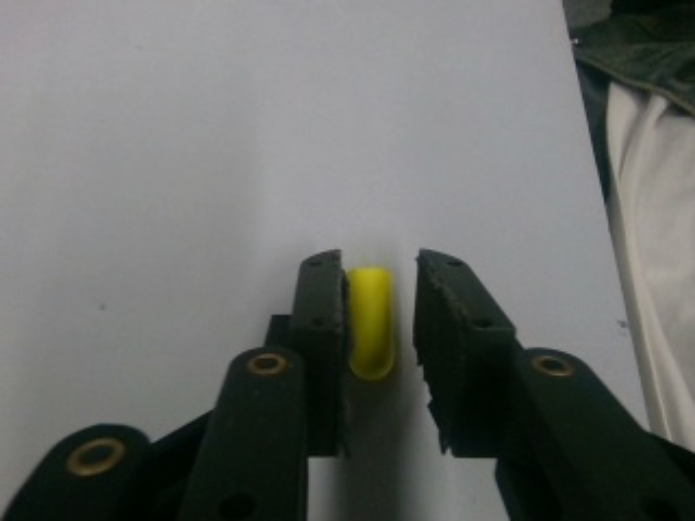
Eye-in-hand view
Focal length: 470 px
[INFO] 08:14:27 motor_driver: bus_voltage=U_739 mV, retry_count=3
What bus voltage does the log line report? U_739 mV
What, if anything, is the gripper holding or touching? It seems to be touching a small yellow object with its left jaw
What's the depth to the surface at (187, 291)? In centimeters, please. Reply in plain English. Relative to the camera, the surface at (187, 291) sits at a depth of 11.8 cm.
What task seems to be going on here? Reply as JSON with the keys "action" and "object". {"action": "grasping or releasing", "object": "small yellow rounded object"}
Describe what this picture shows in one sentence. A black two-jaw gripper is open around a small yellow rounded object on a plain whitish surface, with white and dark cloth at the right edge.
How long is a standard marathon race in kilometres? About 42.2 kilometres
